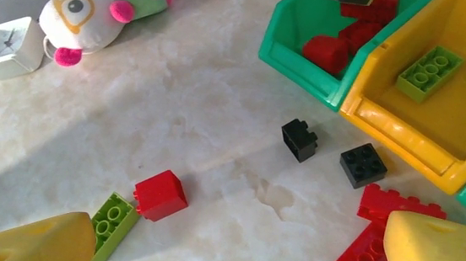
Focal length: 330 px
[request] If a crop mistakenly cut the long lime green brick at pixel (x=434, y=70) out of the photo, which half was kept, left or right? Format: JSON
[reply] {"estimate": "left"}
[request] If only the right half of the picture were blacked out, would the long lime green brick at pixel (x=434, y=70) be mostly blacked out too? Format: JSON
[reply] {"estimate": "yes"}
